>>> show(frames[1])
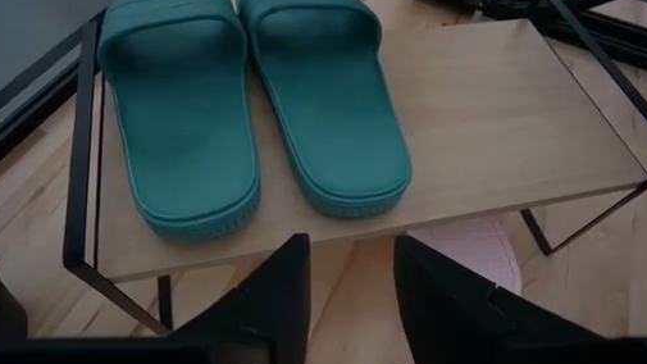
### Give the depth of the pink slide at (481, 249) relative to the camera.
38.0cm

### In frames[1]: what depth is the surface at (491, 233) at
38.9cm

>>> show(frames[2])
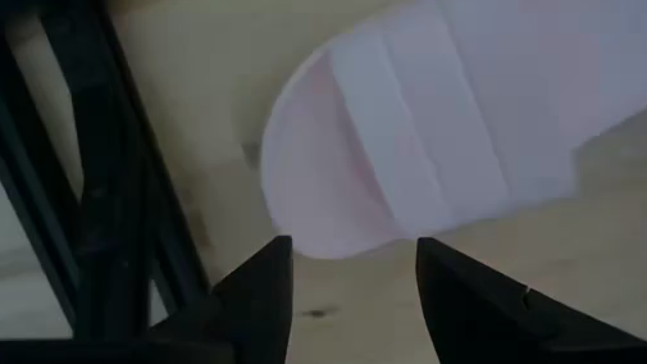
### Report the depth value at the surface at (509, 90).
15.2cm

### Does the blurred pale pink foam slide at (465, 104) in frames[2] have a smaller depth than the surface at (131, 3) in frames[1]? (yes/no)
Yes

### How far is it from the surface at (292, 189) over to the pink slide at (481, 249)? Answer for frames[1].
19.3cm

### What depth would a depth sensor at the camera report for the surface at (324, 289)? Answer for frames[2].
24.0cm

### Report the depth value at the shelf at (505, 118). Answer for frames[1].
35.7cm

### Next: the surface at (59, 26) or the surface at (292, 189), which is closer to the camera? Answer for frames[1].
The surface at (292, 189)

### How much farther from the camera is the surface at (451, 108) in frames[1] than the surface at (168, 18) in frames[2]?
15.7cm

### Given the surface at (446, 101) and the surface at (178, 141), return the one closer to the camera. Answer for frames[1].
The surface at (178, 141)

